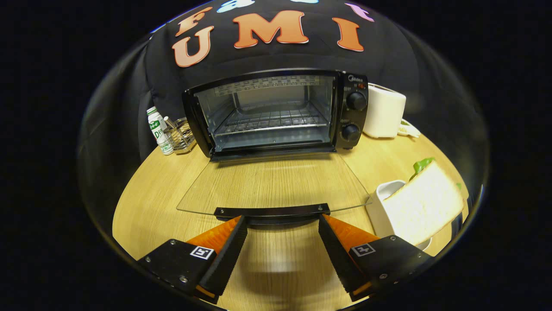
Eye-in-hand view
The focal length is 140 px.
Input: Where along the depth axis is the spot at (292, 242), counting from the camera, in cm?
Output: 15.4 centimetres.
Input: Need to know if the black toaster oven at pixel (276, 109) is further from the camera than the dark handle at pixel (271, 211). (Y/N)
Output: Y
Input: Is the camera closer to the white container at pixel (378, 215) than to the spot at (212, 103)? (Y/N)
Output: Y
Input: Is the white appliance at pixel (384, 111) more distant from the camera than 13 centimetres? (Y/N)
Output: Y
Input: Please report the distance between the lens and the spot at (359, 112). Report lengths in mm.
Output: I'd say 210 millimetres.
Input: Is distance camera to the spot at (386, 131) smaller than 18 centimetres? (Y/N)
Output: N
